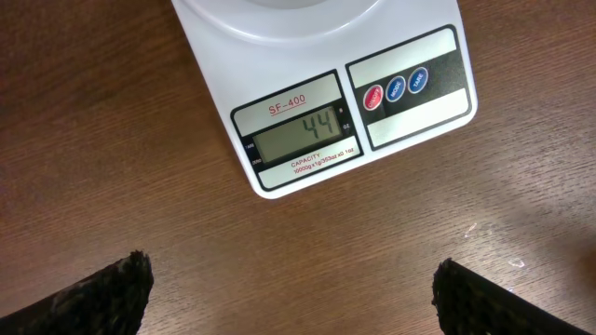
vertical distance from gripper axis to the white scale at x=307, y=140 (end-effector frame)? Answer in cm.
0.5 up
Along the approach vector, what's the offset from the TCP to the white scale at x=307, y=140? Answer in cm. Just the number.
10.6
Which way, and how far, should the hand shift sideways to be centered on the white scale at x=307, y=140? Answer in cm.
0.6 to the right
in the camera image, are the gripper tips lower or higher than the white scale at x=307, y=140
lower
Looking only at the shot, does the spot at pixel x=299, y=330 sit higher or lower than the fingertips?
lower
